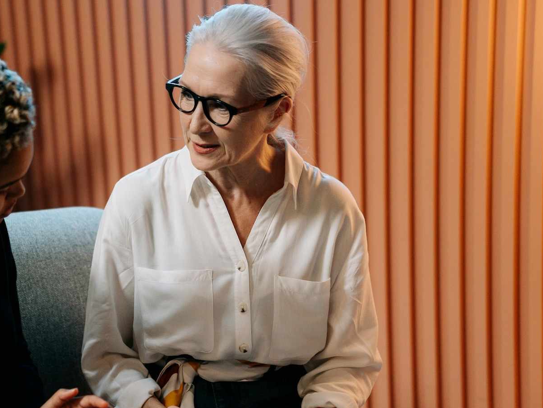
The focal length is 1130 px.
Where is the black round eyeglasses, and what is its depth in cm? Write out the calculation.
Location: (210, 103)
Opposite edges: (169, 96), (284, 96)
Apparent size = 284 - 169 = 115 px
Physical size ~ 16.6 cm
Distance from the camera = focal length * physical size / apparent size = 1130 * 16.6 / 115 = 163.1 cm
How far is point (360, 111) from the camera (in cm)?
212.9
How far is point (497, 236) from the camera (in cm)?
201.8
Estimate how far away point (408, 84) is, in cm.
204.4
